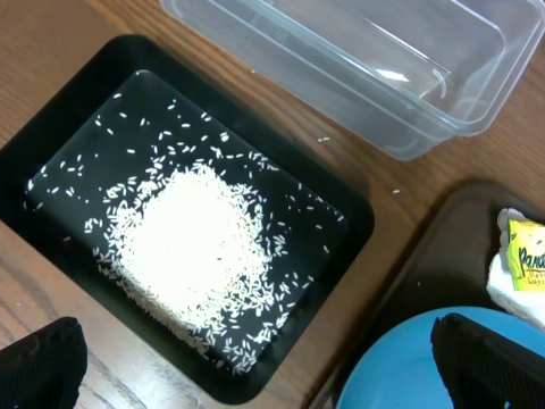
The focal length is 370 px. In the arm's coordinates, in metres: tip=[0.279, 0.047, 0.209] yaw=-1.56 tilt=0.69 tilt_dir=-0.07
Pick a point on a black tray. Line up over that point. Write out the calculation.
Black tray: pixel (132, 67)
Where the gripper would land: (237, 306)
Error right in the picture ≈ -0.104 m
Error up in the picture ≈ 0.212 m
Picture right, in the arm's axes = (cos(yaw), sin(yaw)) = (cos(-1.56), sin(-1.56)) = (0.011, -1.000)
Picture up, in the arm's axes = (-sin(yaw), cos(yaw)) = (1.000, 0.011)
Move = error right * picture right + error up * picture up = -0.104 * (0.011, -1.000) + 0.212 * (1.000, 0.011) = (0.211, 0.106) m
Target = tip + move = (0.279, 0.047) + (0.211, 0.106) = (0.490, 0.153) m
Length of the move = sqrt(0.211^2 + 0.106^2) = 0.236 m
Lined up before moving (within 0.02 m)? 0.236 >= 0.02, so no
